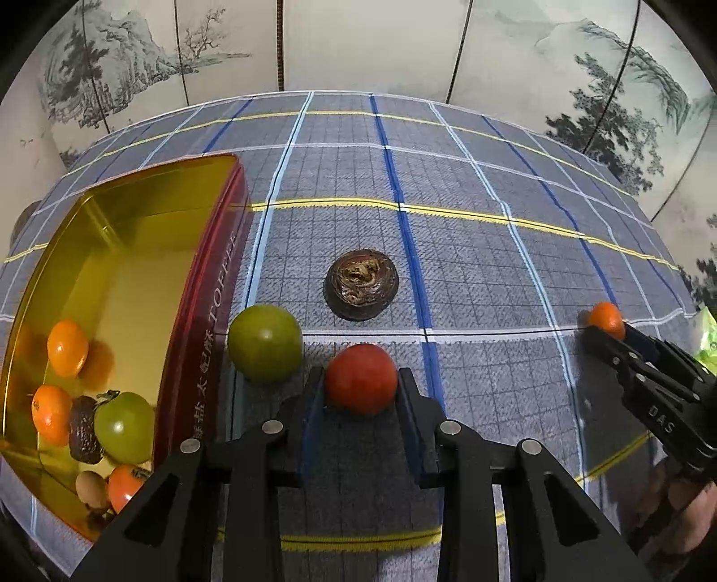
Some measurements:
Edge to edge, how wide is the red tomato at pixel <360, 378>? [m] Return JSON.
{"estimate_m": 0.030}
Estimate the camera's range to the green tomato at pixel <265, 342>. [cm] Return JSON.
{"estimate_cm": 11.0}
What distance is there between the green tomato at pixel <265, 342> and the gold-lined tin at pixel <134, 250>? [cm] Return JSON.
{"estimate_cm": 16.5}
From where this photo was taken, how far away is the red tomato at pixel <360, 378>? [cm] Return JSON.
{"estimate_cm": 10.2}
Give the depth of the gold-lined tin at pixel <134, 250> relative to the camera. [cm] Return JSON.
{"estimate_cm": 16.6}
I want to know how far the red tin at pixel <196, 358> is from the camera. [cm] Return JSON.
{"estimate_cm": 10.3}
